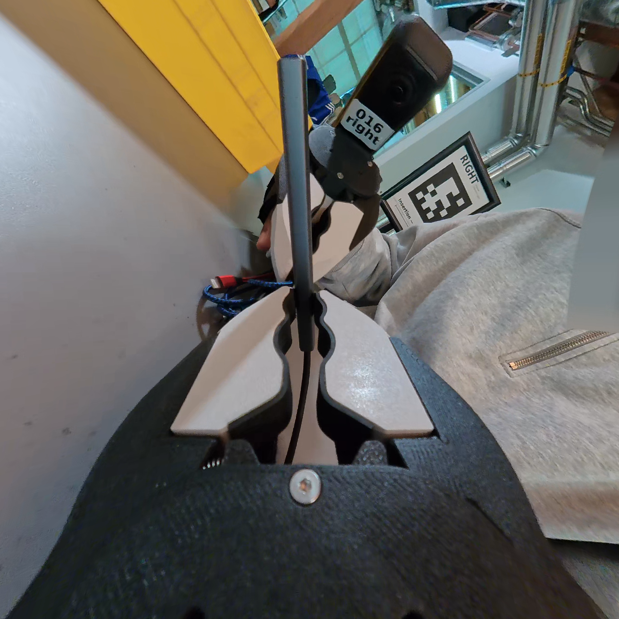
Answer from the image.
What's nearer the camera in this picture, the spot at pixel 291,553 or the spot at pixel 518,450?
spot at pixel 291,553
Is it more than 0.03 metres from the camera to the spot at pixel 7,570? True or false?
true
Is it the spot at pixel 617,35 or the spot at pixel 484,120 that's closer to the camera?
spot at pixel 617,35
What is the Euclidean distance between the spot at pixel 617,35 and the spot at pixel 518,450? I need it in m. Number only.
3.28
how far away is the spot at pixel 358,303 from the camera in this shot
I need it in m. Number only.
0.46
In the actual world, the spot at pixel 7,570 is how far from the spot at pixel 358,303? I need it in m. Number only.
0.43
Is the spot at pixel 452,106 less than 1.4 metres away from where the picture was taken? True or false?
false
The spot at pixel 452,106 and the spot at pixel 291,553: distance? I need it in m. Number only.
3.64
